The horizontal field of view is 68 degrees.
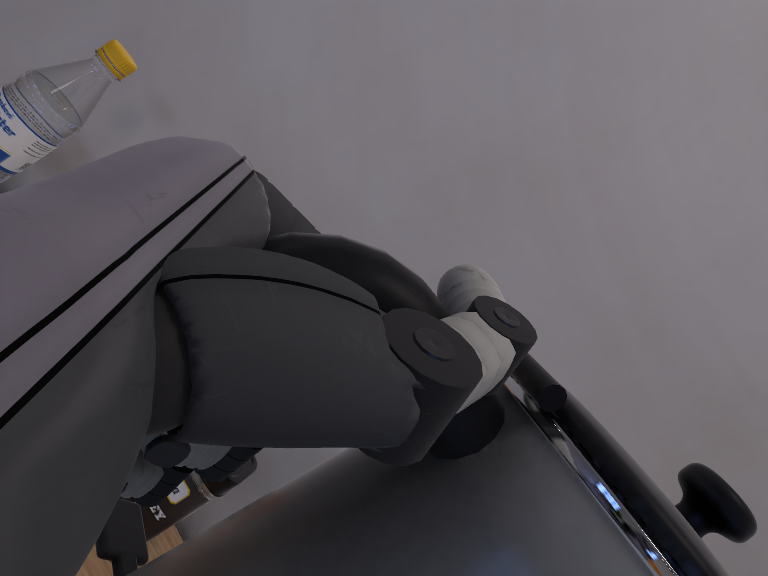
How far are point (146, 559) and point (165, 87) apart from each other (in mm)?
533

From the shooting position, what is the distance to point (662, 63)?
0.576m

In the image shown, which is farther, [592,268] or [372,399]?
[592,268]

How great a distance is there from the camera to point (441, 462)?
139 millimetres

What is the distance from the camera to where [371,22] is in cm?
61.5

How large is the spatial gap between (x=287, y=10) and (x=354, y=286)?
62.6 cm

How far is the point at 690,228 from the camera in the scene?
55.1cm

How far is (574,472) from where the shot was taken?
123mm

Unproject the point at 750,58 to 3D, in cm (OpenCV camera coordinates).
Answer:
(36.6, -22.9, 56.7)

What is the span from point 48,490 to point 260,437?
0.032 meters

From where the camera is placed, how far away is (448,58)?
0.601 metres

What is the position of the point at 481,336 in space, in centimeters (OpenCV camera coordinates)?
(2.0, 1.0, 11.5)

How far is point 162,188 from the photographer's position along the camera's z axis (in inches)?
3.43

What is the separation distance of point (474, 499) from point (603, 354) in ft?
1.505

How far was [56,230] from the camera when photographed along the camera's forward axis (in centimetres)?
6.4

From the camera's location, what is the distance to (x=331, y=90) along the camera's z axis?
61.0 cm

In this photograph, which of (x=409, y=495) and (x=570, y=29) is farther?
(x=570, y=29)

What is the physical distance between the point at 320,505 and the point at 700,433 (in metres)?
0.496

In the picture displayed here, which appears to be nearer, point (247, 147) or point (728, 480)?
point (728, 480)

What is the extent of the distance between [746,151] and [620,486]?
1.841 feet

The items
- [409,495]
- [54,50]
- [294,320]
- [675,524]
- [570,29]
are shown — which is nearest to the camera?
[294,320]

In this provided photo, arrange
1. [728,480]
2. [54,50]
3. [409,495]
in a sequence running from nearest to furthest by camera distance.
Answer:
[409,495]
[728,480]
[54,50]

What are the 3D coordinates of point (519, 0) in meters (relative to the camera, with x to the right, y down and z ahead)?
(0.144, -0.305, 0.601)
